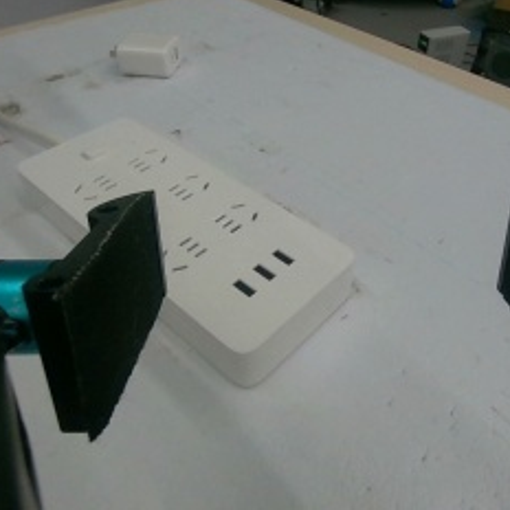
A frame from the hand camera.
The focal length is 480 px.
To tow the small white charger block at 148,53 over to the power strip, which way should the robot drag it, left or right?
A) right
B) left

A

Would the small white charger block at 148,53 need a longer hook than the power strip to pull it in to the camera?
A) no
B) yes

B

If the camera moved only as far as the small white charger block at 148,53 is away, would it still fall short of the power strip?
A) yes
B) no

B

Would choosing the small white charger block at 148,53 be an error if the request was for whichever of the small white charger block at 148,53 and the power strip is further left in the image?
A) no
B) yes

A

